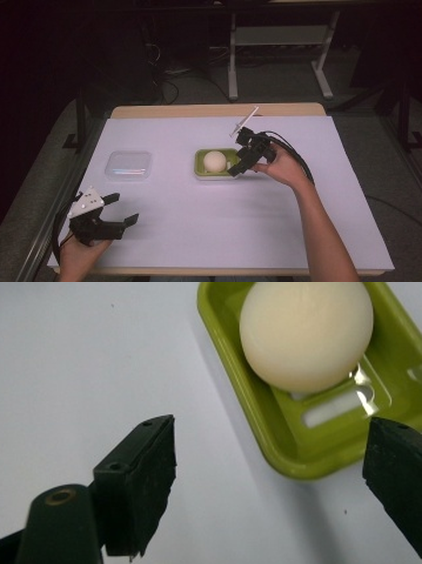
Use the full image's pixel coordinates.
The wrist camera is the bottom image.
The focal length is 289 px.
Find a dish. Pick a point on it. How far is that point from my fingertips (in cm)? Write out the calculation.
Where the fingertips would meet: at (264, 428), depth ≈ 11.2 cm
Dish: at (306, 445), depth ≈ 15.8 cm
Ahead = object depth - fingertip depth = 15.8 - 11.2 = 4.6 cm
Right of the fingertips ≈ 2.7 cm
Down from the fingertips ≈ 1.2 cm
Straight-line distance = √(ahead² + right² + down²) = √(4.6² + 2.7² + 1.2²) = 5.5 cm
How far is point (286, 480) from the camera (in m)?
0.165
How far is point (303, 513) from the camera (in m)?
0.159
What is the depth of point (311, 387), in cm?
14.4
